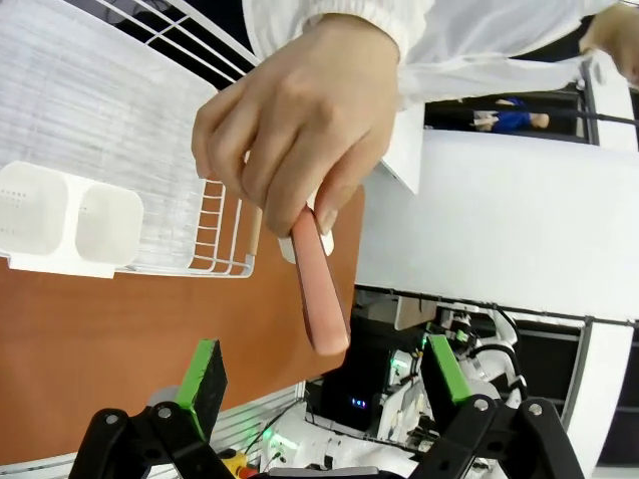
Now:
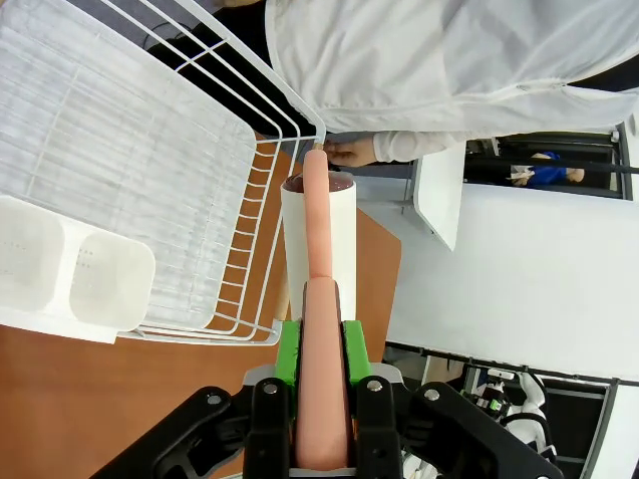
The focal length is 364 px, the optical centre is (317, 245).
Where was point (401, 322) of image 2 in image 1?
[370, 266]
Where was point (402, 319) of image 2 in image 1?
[371, 263]
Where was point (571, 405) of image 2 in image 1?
[546, 345]
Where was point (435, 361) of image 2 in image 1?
[407, 302]
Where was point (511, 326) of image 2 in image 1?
[476, 265]
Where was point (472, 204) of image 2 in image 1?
[436, 149]
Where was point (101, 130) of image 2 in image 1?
[84, 101]
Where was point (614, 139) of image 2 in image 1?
[579, 86]
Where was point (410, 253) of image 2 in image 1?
[376, 199]
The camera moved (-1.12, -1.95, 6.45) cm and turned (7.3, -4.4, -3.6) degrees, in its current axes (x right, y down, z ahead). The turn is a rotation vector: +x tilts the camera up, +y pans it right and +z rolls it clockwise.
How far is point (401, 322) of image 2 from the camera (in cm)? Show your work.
In image 1: (370, 266)
Lens distortion: small
Without the rotation = (370, 266) rotated by (-7.3, 4.4, 3.6) degrees = (397, 318)
Shift in x = 397 - 401 = -4 px, too small to triangulate
Estimated depth: about 164.8 cm
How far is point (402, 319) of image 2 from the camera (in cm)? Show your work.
In image 1: (371, 263)
Lens distortion: small
Without the rotation = (371, 263) rotated by (-7.3, 4.4, 3.6) degrees = (398, 315)
Shift in x = 398 - 402 = -4 px, too small to triangulate
Estimated depth: about 164.7 cm
